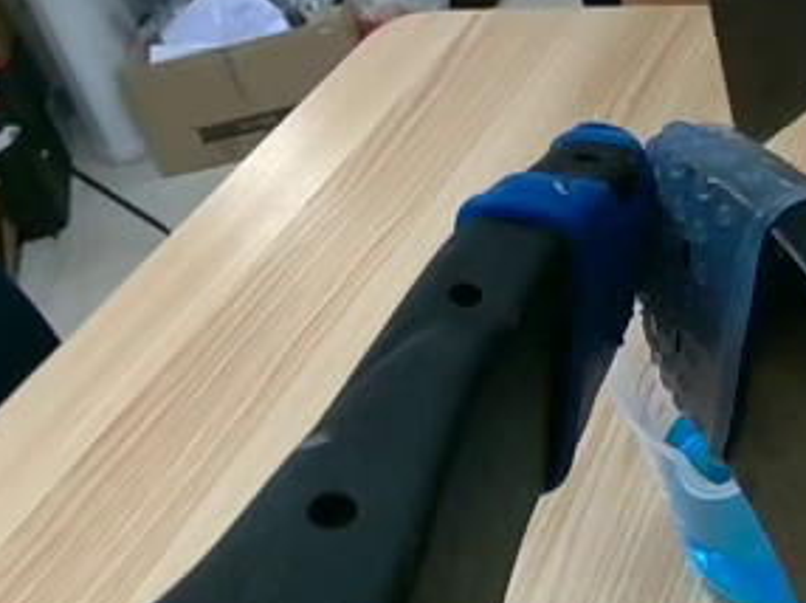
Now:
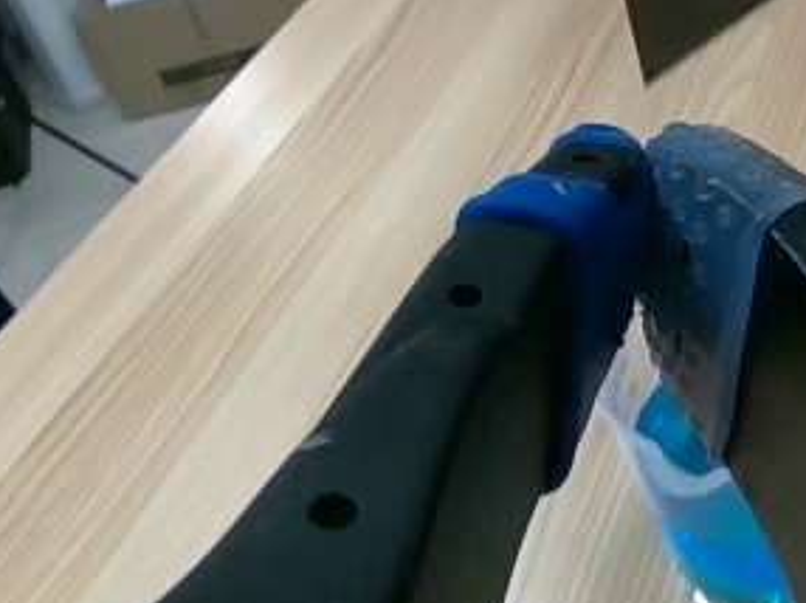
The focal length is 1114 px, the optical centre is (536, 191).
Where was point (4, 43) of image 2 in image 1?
[49, 98]
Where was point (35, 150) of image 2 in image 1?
[74, 202]
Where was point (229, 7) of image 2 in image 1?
[268, 67]
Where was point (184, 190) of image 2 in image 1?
[227, 229]
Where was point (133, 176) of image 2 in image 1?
[169, 227]
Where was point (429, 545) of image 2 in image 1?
on the gripper
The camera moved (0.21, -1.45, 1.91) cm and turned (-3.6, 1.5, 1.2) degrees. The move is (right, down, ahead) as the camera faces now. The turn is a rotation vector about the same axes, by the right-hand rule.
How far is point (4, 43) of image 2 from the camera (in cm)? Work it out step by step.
In image 1: (49, 98)
Lens distortion: small
With the camera's turn undone = (49, 98) rotated by (3.6, -1.5, -1.2) degrees = (8, 36)
Disparity in y = 36 - 43 = -7 px, too small to triangulate
Depth: about 238.0 cm
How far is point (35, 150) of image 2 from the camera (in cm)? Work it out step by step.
In image 1: (74, 202)
Lens distortion: small
With the camera's turn undone = (74, 202) rotated by (3.6, -1.5, -1.2) degrees = (39, 142)
Disparity in y = 142 - 150 = -8 px, too small to triangulate
Depth: about 221.6 cm
